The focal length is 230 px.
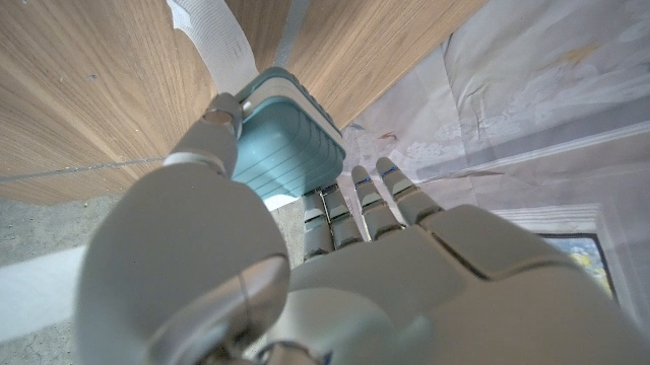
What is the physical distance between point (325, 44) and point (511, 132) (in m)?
0.270

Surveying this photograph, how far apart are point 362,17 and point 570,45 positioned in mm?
227

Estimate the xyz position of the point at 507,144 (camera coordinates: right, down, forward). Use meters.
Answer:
(0.255, -0.055, 0.308)

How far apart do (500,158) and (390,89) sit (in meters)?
0.247

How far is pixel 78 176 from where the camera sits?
0.456 metres

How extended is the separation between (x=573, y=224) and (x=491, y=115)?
0.156 metres

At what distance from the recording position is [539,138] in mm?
277

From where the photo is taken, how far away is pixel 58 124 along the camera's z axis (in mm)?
294

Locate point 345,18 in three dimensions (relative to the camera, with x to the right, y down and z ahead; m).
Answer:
(0.030, -0.183, 0.265)

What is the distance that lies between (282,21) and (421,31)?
0.211 metres

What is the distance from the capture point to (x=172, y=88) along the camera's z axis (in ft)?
0.958

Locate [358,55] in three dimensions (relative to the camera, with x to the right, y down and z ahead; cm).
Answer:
(5.6, -18.3, 33.8)

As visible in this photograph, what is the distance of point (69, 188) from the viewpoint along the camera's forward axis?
1.613 feet

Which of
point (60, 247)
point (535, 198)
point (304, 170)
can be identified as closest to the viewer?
point (304, 170)

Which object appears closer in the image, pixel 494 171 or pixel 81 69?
pixel 81 69

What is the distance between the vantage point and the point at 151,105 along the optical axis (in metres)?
0.313

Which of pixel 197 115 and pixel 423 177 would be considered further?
pixel 423 177

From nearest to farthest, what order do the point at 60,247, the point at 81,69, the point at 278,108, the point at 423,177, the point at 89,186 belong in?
the point at 278,108 < the point at 81,69 < the point at 423,177 < the point at 89,186 < the point at 60,247

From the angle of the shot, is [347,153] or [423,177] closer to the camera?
[423,177]

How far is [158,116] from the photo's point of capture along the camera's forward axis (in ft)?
1.112

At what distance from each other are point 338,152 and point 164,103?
0.992 ft

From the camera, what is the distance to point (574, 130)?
25.1cm

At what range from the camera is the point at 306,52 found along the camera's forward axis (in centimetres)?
29.9
